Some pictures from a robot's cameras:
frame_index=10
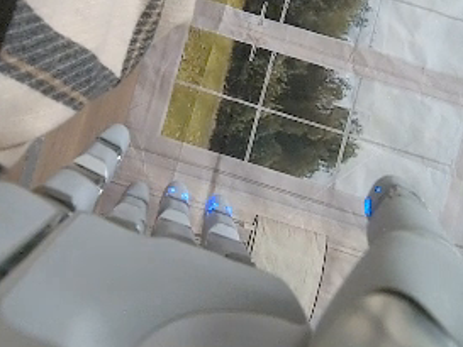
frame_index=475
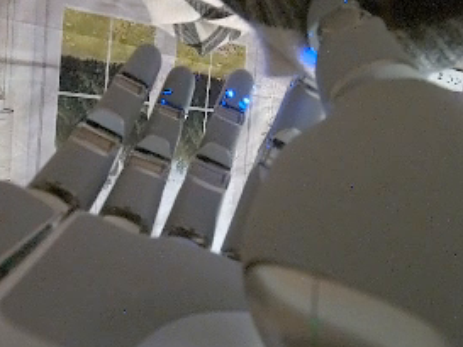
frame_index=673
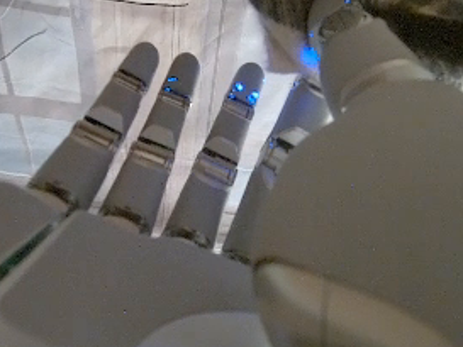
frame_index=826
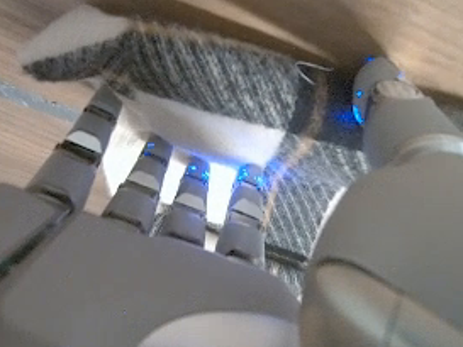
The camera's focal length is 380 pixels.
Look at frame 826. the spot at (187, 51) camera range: 12.4 cm
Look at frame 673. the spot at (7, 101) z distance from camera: 47.3 cm
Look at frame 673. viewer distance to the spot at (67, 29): 41.3 cm
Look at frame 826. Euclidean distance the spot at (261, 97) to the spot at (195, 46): 2.7 cm
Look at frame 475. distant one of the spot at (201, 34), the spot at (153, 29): The spot at (153, 29)
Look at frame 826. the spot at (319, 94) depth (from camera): 13.0 cm
